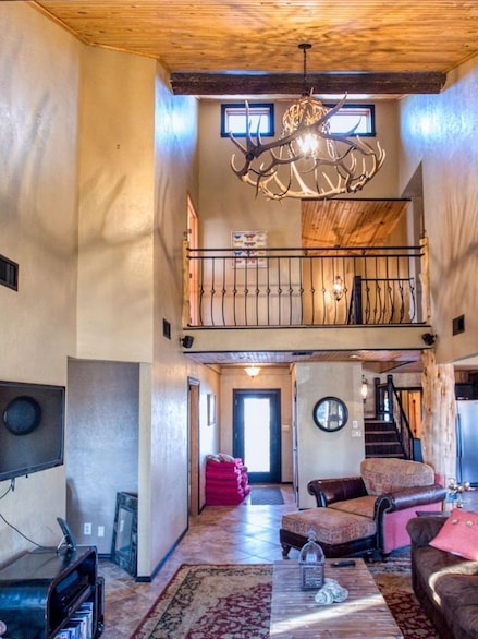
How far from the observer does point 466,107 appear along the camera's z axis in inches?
203

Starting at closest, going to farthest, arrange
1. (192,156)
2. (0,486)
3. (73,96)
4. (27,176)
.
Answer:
(0,486), (27,176), (73,96), (192,156)

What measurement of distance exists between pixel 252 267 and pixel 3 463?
602 cm

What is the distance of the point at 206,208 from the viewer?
8.78 m

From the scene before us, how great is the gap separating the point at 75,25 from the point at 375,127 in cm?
582

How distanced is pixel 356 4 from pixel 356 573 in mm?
4717

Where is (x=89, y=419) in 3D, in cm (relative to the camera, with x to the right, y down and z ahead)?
(-165, 113, 546)

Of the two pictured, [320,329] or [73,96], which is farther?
[320,329]

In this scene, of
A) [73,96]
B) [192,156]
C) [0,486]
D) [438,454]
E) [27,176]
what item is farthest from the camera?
[192,156]

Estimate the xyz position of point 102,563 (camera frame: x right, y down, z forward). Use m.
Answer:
(-1.45, 2.62, 5.08)

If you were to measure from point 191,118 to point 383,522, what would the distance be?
6.38m

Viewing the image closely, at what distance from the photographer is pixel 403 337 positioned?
5953 millimetres

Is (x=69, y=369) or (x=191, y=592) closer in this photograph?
(x=191, y=592)

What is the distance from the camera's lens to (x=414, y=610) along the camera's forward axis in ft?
11.6

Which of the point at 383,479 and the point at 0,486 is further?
the point at 383,479

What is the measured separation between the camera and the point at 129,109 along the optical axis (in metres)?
5.16

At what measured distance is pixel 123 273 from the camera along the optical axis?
4.88 m

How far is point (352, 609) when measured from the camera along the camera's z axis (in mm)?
2695

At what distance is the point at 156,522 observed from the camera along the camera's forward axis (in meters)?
4.71

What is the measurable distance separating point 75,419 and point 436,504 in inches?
163

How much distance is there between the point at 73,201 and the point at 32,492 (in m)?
2.65

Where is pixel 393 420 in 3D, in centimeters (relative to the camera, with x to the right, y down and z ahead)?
(302, 197, 902)

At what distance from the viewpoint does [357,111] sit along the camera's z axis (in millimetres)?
9037
